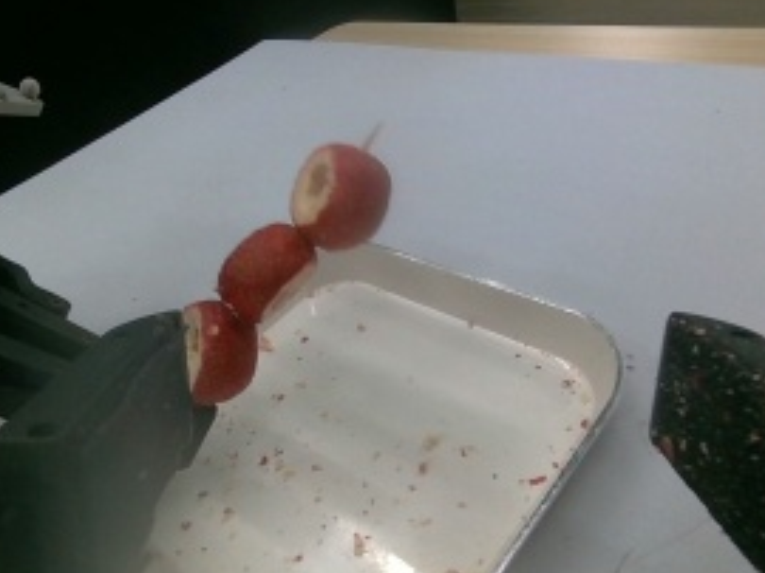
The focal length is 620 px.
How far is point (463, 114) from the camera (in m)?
0.373
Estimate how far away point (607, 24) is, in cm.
142.5
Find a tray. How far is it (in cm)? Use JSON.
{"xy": [355, 503], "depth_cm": 18.7}
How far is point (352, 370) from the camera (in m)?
0.230
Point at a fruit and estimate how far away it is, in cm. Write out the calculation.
Location: (267, 268)
Edges: (232, 305), (302, 234)
Span in pixels = sqrt((302 - 232)^2 + (305 - 234)^2) = 100 px
Real span: about 2.8 cm
Depth = focal length * real span / span in pixels = 620 * 2.8 / 100 = 17.4 cm
